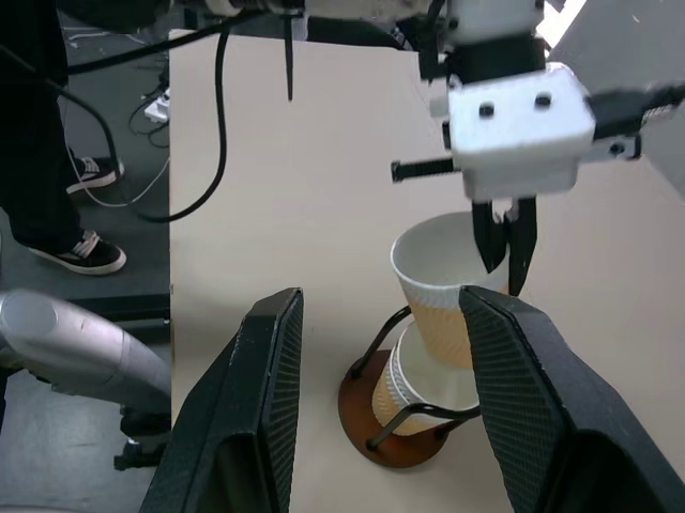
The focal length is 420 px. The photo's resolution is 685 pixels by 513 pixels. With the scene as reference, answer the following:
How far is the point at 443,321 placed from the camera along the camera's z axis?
239mm

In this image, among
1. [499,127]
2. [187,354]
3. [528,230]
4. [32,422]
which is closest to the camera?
[499,127]

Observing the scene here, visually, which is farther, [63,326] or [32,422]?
[32,422]

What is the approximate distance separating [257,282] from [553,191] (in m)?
0.319

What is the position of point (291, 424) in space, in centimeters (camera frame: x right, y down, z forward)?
(-0.8, 3.0, 7.6)

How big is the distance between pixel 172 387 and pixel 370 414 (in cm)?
16.9

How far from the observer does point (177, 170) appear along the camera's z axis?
48.8cm

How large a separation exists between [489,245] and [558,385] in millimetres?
180

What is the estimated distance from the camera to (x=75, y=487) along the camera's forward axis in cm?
94.0

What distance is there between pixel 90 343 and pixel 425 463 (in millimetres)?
396

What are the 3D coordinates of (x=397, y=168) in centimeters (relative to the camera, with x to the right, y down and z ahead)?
(3.3, -4.8, 23.6)

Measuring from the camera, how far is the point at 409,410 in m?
0.274

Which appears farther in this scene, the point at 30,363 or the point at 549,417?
the point at 30,363

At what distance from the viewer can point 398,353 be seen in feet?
0.926

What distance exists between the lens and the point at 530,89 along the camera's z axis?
15.4 centimetres

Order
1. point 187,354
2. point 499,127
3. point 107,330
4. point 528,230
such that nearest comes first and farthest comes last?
point 499,127
point 528,230
point 187,354
point 107,330

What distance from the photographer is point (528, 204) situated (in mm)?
225

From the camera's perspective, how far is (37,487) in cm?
92.6

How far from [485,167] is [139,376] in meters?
0.565

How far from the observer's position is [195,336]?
383mm

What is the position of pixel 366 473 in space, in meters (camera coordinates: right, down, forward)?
(0.023, 0.177, 0.341)

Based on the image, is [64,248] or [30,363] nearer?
[30,363]
